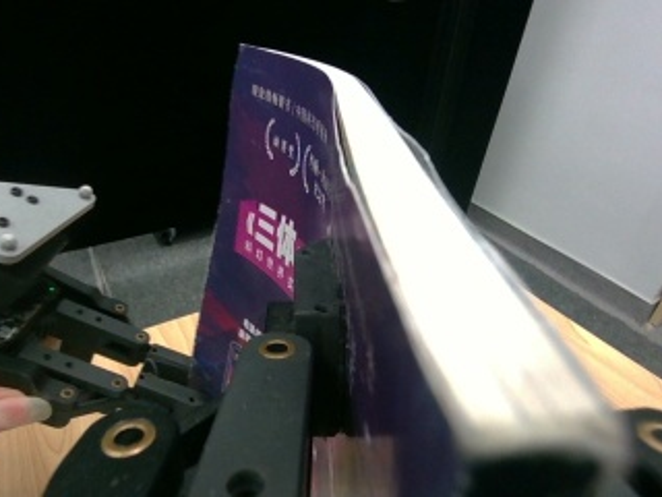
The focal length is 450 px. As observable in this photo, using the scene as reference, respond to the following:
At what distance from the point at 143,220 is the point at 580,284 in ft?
4.73

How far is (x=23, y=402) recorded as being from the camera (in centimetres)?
18.4

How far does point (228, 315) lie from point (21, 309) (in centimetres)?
9.9

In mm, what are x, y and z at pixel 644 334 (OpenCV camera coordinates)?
(914, 251, 1355)

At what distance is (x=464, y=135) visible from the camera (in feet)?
4.87

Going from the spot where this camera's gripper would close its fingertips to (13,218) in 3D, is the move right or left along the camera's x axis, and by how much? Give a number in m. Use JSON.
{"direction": "left", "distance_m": 0.134}

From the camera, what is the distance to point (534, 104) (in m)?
1.51

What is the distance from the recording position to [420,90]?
5.102ft

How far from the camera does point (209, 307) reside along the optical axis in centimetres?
21.5

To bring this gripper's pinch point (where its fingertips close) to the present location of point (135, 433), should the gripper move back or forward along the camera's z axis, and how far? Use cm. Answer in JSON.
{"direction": "back", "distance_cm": 5.1}

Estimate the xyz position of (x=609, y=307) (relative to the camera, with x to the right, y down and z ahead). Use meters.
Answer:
(0.874, 0.186, 1.456)

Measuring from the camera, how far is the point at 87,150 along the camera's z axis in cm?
117.2

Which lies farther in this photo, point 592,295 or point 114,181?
point 592,295

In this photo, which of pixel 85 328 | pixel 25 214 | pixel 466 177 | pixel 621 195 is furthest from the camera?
pixel 466 177

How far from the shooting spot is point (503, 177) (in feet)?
5.53

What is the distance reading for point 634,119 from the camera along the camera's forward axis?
1.28 m

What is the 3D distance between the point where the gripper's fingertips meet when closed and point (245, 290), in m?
0.09

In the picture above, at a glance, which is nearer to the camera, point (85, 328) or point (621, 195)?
point (85, 328)

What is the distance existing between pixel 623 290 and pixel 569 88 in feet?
2.11

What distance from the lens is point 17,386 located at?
18.7 cm

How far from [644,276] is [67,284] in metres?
1.55

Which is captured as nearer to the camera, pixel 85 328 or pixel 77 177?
pixel 85 328

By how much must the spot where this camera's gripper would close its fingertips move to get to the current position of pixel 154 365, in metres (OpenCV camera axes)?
(-0.095, 0.054, 0.116)

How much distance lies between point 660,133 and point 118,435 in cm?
152.7

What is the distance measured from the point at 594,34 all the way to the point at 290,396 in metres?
1.59

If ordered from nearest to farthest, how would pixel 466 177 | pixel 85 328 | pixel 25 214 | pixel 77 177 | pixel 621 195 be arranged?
pixel 25 214 → pixel 85 328 → pixel 77 177 → pixel 621 195 → pixel 466 177

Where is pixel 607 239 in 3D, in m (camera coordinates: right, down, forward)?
(0.852, -0.029, 1.430)
